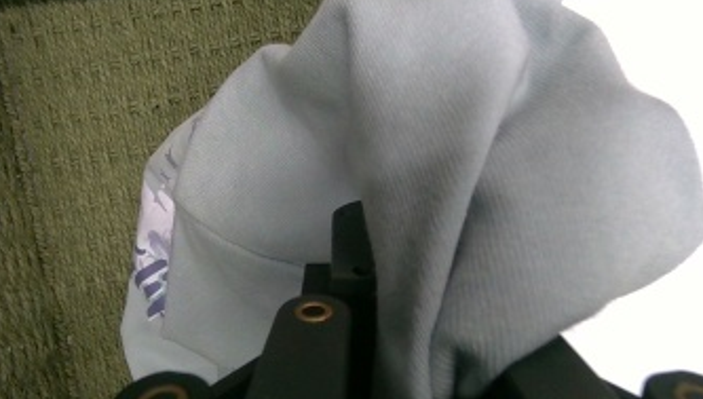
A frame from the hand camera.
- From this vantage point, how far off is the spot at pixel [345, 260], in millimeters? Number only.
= 87
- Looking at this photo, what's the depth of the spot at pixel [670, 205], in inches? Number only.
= 2.8
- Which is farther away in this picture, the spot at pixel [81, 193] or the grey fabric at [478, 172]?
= spot at pixel [81, 193]
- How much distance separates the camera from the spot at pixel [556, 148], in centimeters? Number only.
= 7.5
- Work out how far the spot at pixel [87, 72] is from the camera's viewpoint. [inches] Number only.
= 10.9
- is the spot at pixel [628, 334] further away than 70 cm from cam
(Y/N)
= N.
